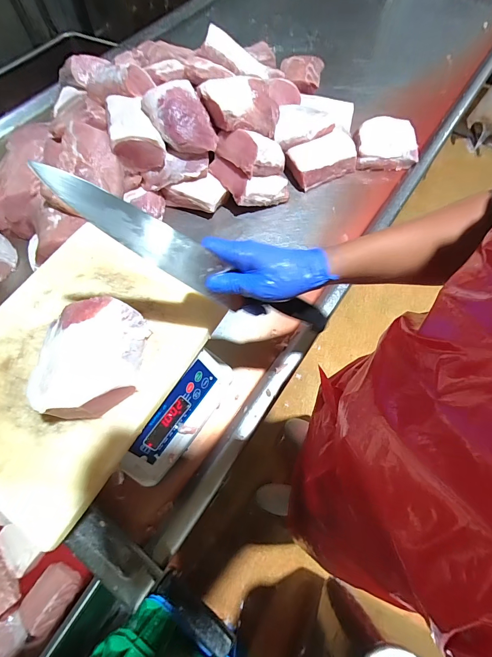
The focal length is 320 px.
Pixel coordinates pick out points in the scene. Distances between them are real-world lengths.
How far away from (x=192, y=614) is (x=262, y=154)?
0.807 metres

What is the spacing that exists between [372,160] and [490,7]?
1307 mm

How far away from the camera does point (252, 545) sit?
3.909 feet

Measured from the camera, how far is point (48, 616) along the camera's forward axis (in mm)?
930

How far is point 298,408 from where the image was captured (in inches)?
55.62

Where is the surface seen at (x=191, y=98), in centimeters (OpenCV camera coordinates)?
(-11.8, -49.7, 69.2)

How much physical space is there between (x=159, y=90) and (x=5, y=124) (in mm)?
703

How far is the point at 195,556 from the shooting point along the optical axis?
1154 mm

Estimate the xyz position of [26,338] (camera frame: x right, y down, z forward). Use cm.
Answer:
(-32.5, 1.5, 47.2)

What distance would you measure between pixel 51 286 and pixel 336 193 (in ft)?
2.243

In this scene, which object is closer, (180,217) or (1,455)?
(1,455)

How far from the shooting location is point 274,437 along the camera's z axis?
1.362m

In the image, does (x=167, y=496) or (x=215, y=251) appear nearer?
(x=215, y=251)

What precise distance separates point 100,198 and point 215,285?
0.143 metres

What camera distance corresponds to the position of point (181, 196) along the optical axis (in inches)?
30.28

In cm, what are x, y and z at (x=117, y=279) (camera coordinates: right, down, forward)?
(-20.3, -7.7, 50.2)

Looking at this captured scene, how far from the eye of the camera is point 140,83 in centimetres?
74.2

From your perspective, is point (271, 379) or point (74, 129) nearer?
point (271, 379)

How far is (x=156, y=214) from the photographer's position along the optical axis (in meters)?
0.767

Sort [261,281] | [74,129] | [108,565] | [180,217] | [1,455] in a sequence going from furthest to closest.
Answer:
[180,217] → [74,129] → [108,565] → [1,455] → [261,281]

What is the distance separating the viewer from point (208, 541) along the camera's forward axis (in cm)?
118.0

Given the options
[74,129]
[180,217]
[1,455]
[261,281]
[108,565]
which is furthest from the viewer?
[180,217]

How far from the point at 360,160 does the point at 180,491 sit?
88.0 cm
